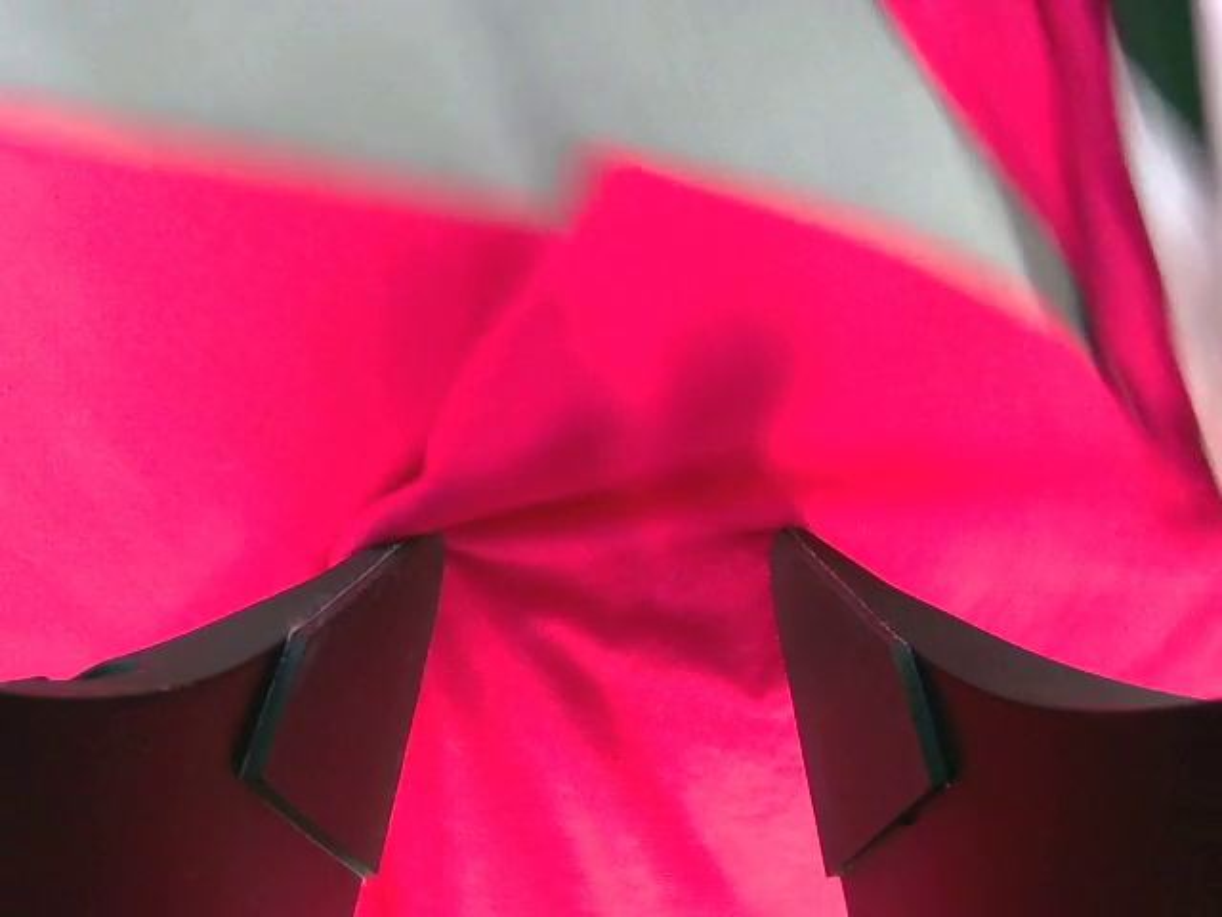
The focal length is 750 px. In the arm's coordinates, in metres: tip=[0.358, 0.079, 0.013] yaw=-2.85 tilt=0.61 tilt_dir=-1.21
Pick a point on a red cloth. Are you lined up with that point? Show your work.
Red cloth: at (260, 377)
Going straight down, the gripper lands at: (599, 547)
Offset right in the picture ≈ -0.064 m
Offset up in the picture ≈ 0.034 m
Picture right, in the arm's axes = (cos(yaw), sin(yaw)) = (cos(-2.85), sin(-2.85)) = (-0.958, -0.287)
Picture up, in the arm's axes = (-sin(yaw), cos(yaw)) = (0.287, -0.958)
Move = offset right × picture right + offset up × picture up = -0.064 × (-0.958, -0.287) + 0.034 × (0.287, -0.958) = (0.071, -0.014) m
New position = tip + move = (0.358, 0.079) + (0.071, -0.014) = (0.429, 0.065) m
Distance to move = √(0.071² + (-0.014)²) = 0.072 m
Lined up (within 0.02 m)? 0.072 ≥ 0.02, so no
